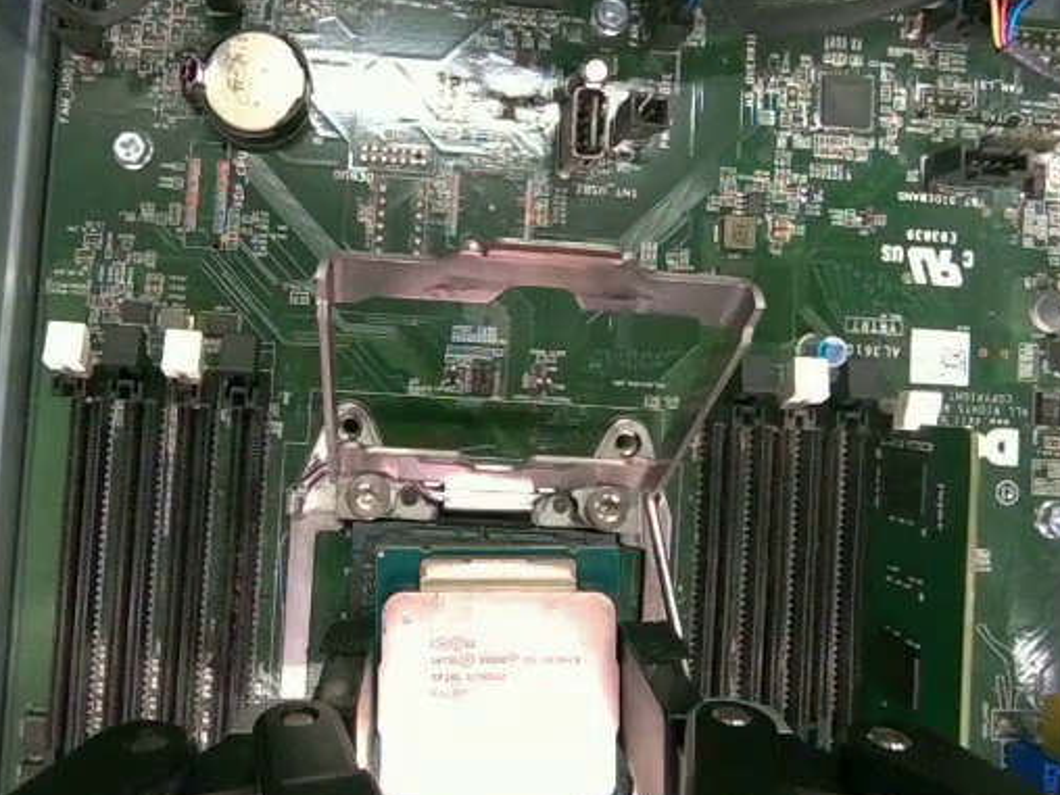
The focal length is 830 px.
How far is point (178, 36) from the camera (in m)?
0.167
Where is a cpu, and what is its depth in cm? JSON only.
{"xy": [495, 691], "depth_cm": 14.5}
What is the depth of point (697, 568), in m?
0.167
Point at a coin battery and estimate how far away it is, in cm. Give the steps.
Pixel: (255, 86)
Edge pixels: (184, 89), (311, 89)
Apparent size = 311 - 184 = 127 px
Real size ≈ 2.5 cm
Depth = focal length * real size / apparent size = 830 * 2.5 / 127 = 16.3 cm
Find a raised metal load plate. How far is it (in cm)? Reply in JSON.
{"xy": [537, 347], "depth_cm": 16.9}
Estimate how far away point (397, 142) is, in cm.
16.9
